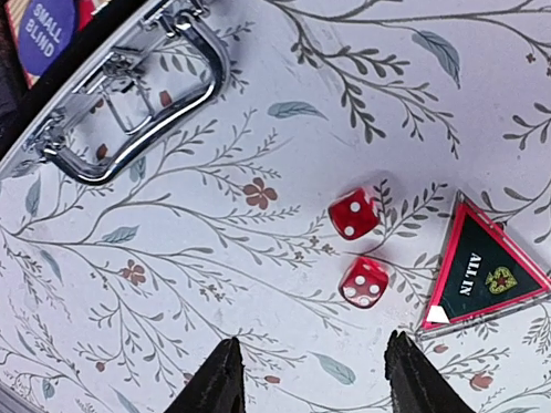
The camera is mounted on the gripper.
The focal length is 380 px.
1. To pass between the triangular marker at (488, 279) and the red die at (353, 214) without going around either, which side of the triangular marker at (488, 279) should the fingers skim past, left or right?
Left.
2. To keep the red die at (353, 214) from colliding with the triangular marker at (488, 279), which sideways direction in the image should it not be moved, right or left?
Right.
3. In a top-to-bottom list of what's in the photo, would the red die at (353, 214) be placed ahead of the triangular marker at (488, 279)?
Yes.
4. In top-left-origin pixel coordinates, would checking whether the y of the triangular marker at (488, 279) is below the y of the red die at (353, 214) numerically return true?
No.
